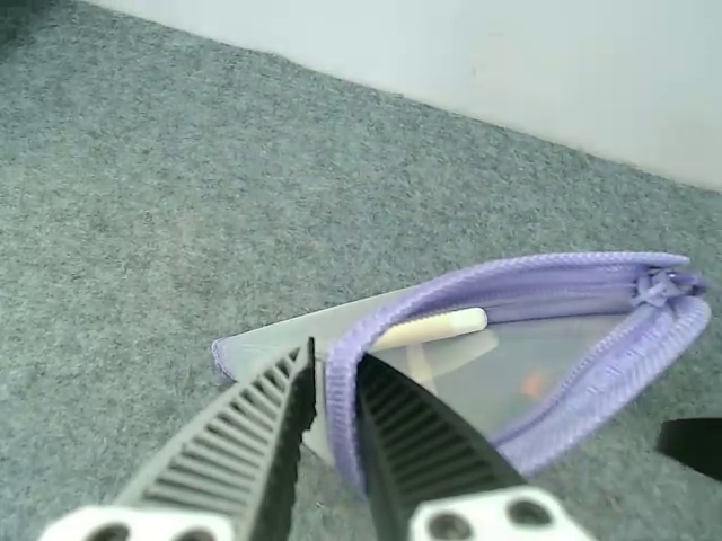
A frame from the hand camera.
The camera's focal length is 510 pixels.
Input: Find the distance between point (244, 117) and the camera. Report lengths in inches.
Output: 15.2
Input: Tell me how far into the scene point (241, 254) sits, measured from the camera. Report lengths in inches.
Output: 13.2
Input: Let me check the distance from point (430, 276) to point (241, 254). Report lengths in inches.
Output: 5.1
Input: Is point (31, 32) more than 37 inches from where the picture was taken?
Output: No.
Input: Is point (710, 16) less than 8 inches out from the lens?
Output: No.
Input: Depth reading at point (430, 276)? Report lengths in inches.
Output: 14.1
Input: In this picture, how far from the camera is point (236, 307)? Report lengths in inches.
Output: 12.5
